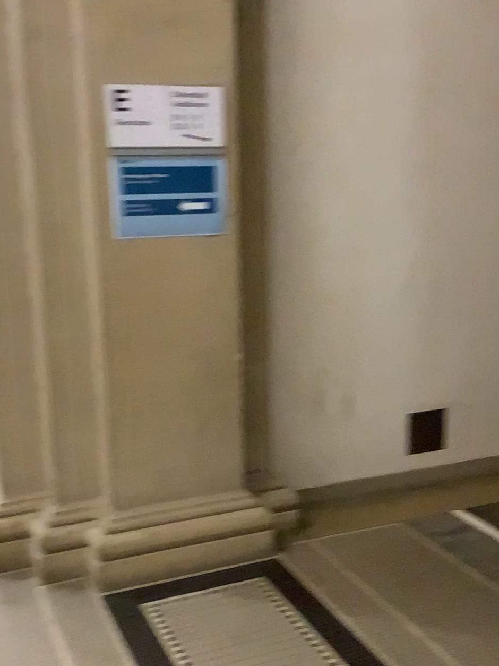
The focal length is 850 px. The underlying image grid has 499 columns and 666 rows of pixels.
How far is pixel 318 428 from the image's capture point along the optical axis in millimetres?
3822

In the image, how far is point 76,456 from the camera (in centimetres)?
326

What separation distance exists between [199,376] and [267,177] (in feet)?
2.89

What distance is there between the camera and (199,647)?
8.97ft

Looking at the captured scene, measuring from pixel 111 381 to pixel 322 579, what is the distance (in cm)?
110

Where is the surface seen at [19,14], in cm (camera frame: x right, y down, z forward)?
(-81, -112, 303)

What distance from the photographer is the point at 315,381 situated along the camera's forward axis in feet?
12.4

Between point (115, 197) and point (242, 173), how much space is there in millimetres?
597

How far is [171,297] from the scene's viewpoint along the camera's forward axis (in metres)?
3.14

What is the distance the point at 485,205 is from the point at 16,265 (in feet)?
7.07

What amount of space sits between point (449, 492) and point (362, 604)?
1.27 metres

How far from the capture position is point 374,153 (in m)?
3.71

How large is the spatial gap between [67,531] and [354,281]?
1.63 m

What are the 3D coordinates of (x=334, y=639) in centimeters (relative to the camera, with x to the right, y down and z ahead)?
(28, 102, 276)

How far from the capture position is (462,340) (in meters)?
4.06

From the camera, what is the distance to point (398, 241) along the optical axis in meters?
3.83

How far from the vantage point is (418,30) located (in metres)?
3.69

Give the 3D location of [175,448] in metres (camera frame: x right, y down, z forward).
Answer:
(-0.29, 0.45, 3.26)
